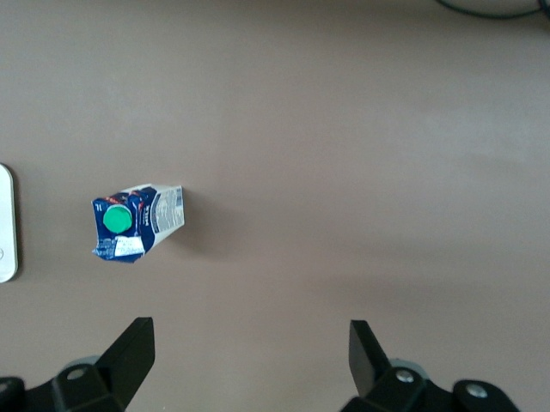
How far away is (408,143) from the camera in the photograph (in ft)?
1.945

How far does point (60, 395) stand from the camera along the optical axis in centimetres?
9.7

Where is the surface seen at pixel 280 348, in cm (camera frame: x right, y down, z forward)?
(0.7, 27.6, 64.5)

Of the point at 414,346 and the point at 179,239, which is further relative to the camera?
the point at 414,346

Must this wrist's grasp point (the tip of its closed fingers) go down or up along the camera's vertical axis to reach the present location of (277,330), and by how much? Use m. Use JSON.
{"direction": "down", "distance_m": 0.177}

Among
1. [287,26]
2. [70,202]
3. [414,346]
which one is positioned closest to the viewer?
[287,26]

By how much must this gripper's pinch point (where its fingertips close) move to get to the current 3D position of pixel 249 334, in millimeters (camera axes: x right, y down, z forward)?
(-42, 185, 476)

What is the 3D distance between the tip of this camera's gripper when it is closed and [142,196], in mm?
324

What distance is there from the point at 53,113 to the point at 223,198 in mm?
328

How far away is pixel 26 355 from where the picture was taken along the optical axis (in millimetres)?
636

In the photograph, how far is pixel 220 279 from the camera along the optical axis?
0.622 meters

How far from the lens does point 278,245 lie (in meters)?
0.615

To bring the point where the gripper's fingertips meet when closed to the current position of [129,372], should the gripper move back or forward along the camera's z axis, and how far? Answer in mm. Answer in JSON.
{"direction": "back", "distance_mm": 40}

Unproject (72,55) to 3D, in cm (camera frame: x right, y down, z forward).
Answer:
(-34.7, -25.8, 55.8)

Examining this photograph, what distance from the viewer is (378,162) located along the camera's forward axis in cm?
59.7

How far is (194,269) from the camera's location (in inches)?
24.35

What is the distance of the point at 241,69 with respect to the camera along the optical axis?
56.8 cm

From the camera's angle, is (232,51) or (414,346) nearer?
(232,51)

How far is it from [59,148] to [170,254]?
0.884 ft

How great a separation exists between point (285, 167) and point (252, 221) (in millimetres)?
114

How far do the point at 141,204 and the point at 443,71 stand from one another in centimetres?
54.2

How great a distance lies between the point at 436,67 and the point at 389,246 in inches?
12.91

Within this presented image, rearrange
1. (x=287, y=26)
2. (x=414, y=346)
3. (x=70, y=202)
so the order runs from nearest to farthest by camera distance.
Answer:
(x=287, y=26), (x=70, y=202), (x=414, y=346)

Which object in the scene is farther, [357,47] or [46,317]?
[46,317]

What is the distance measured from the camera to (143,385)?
651 millimetres

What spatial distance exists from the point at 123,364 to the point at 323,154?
0.516 meters

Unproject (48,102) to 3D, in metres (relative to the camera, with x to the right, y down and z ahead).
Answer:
(-0.395, -0.181, 0.569)
